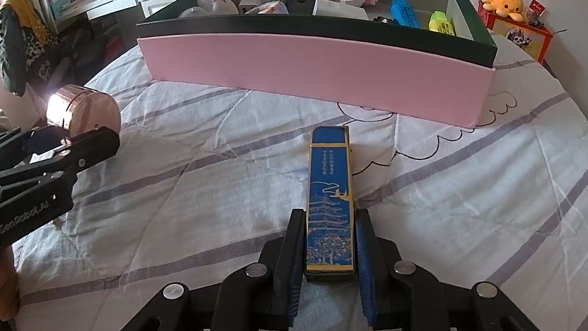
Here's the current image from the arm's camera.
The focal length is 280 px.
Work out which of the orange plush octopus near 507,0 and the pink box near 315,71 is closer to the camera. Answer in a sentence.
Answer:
Of the orange plush octopus near 507,0 and the pink box near 315,71, the camera is closer to the pink box.
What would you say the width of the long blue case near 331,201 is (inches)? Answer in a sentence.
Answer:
A grasp on the long blue case near 331,201 requires a jaw opening of about 0.7 inches.
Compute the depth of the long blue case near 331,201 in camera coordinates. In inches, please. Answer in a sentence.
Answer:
The photo places the long blue case near 331,201 at a depth of 4.3 inches.
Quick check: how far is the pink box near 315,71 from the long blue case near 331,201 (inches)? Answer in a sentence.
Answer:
The Euclidean distance from the pink box near 315,71 to the long blue case near 331,201 measures 3.4 inches.
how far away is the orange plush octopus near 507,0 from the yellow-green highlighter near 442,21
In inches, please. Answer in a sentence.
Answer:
A string stretched from the yellow-green highlighter near 442,21 to the orange plush octopus near 507,0 would measure 34.6 inches.
